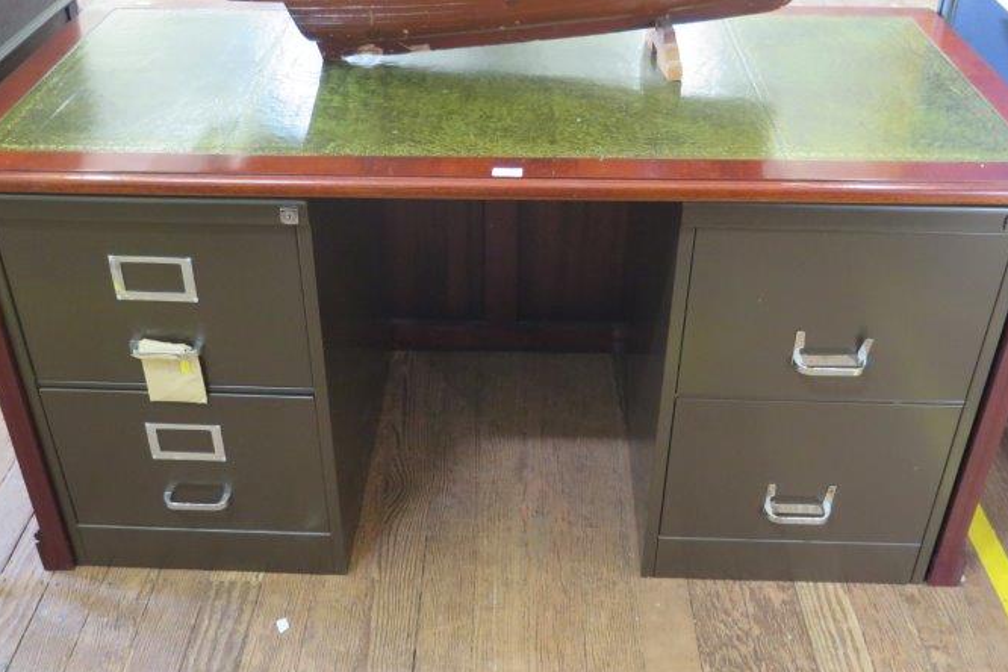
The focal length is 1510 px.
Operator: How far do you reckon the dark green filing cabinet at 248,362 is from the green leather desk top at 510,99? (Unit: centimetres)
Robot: 55
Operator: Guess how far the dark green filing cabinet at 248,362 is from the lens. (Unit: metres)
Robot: 2.23
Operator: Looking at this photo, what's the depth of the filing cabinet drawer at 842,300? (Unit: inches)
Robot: 85
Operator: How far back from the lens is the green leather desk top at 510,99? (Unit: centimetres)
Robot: 226
